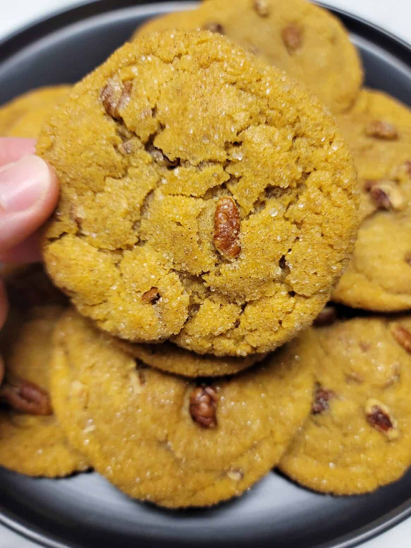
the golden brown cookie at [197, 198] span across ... 7.5 cm
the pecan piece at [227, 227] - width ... 0.6 cm
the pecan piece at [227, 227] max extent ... 1.4 cm
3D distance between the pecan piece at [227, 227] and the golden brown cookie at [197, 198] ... 1.0 cm
